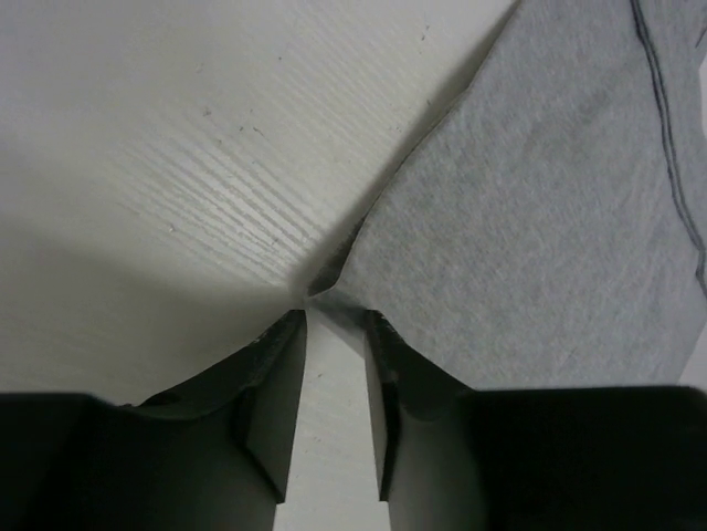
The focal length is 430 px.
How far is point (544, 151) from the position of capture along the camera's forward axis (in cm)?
21.9

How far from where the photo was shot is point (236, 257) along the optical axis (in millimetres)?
137

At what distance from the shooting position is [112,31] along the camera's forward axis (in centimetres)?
10.8

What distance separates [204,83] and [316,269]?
2.71 inches

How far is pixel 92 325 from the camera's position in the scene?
4.61 inches

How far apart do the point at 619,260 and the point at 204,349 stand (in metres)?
0.279

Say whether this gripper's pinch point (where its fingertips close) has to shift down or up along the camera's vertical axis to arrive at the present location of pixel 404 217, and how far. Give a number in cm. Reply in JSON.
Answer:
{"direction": "up", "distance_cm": 3.8}

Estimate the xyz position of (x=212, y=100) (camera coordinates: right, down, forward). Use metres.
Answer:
(-0.039, -0.050, 0.125)

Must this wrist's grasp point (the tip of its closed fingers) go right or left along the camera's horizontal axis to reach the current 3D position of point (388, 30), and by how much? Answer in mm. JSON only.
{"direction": "right", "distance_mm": 20}

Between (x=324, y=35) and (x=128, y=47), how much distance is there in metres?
0.061

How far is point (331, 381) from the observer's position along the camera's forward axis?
0.548 feet

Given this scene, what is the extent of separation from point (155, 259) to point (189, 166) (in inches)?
1.12

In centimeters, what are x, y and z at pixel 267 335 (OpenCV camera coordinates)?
(-2.1, 1.7, 11.6)

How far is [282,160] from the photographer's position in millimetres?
140

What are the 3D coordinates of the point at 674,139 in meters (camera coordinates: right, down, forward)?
(0.237, -0.095, 0.307)

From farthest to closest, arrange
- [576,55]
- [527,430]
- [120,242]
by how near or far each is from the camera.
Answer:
1. [576,55]
2. [120,242]
3. [527,430]

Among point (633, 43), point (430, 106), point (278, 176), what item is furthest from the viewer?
point (633, 43)

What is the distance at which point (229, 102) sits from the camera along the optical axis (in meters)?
0.127

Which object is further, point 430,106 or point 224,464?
point 430,106

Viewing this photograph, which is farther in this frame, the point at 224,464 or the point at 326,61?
the point at 326,61

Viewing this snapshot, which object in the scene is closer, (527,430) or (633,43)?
(527,430)

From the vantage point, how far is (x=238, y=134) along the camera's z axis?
13.0cm

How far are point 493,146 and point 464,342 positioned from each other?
9.3 centimetres

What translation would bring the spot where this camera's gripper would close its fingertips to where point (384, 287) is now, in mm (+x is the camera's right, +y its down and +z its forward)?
(21, -10, 24)

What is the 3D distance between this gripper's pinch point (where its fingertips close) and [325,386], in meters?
0.032

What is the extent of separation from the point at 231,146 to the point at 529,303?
0.180m

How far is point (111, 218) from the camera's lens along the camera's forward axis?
0.115m
